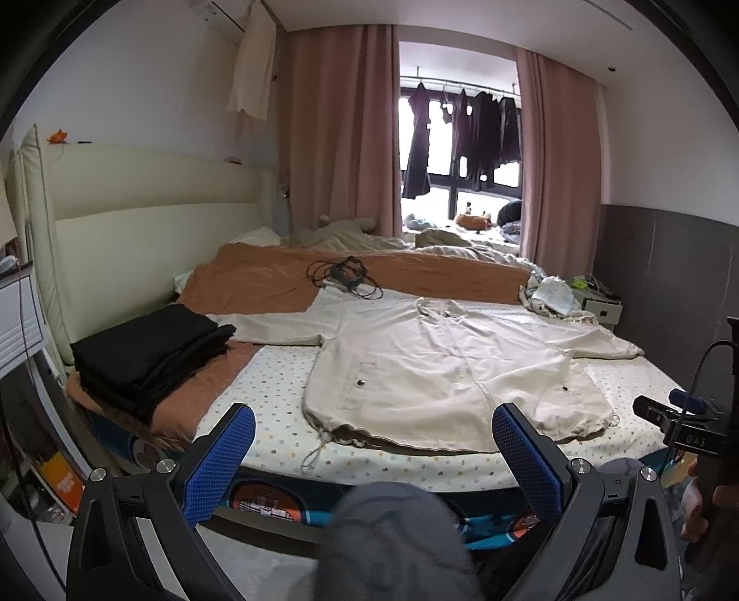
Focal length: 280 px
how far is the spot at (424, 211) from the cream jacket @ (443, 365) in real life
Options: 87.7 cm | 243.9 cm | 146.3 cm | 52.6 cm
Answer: 243.9 cm
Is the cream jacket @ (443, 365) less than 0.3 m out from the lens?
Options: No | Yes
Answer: No
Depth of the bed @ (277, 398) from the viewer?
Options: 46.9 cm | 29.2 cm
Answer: 46.9 cm
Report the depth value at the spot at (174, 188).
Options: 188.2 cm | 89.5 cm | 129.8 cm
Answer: 89.5 cm
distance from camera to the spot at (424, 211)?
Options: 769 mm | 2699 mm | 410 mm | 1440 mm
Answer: 2699 mm
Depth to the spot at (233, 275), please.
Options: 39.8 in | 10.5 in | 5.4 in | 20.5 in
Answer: 39.8 in
